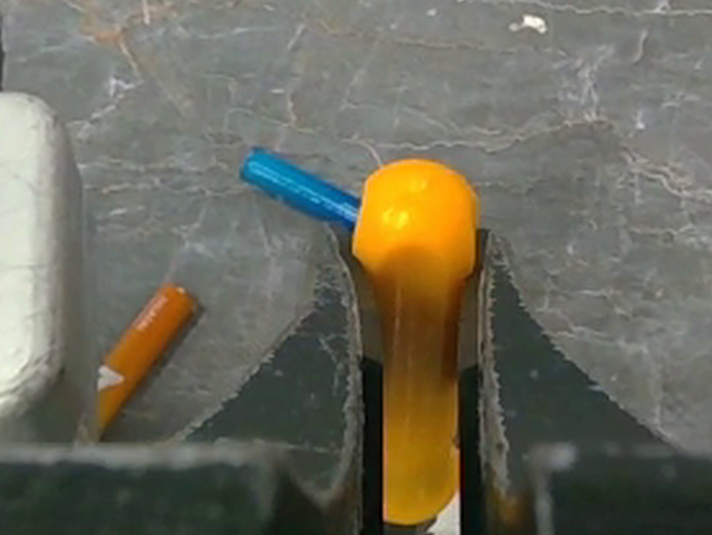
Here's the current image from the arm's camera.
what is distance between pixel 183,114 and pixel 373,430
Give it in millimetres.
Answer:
My estimate is 216 millimetres.
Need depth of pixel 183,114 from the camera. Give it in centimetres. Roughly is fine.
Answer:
Depth: 30 centimetres.
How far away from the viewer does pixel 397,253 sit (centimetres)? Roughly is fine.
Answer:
Roughly 12 centimetres.
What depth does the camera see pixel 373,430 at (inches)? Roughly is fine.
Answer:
4 inches, roughly.
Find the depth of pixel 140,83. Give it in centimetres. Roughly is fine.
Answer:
Looks like 31 centimetres.
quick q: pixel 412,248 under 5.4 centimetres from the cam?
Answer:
No.
